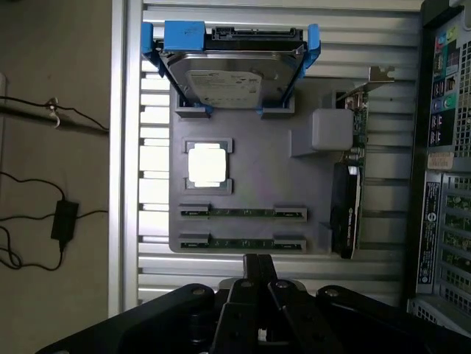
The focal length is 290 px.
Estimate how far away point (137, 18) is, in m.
0.343
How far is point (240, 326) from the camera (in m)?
0.079
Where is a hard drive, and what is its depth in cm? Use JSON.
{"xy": [226, 68], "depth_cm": 21.1}
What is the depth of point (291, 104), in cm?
29.9
